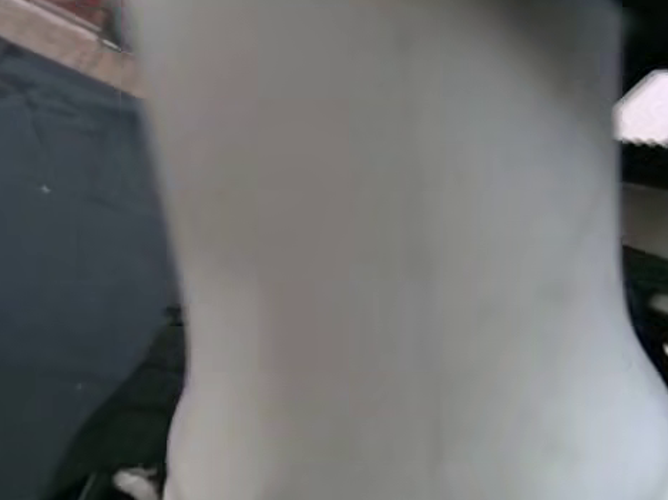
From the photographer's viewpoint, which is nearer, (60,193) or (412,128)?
(412,128)

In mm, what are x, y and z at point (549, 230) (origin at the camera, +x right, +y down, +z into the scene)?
(23, -2, 62)

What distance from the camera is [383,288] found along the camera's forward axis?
6.0cm

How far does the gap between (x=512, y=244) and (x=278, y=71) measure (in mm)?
30

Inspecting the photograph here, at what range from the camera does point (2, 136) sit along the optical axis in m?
0.490

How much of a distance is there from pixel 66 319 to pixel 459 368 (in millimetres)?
309

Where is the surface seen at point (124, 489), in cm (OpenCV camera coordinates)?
(-2.2, 2.5, 6.0)

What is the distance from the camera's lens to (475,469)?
0.060 metres

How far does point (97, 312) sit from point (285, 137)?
316mm

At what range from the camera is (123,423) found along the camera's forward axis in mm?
66

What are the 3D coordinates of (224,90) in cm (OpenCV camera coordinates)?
(-1.2, -1.7, 6.2)

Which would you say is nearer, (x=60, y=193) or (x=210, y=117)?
(x=210, y=117)

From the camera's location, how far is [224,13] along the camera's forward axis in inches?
2.37

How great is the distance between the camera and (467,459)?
0.199ft

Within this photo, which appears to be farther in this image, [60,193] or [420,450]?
[60,193]

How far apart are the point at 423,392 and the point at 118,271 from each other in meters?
0.365

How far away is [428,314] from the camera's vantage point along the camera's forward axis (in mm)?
60

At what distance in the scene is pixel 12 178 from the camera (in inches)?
17.11

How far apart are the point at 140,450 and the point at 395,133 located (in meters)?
0.044

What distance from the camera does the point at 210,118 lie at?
0.210ft
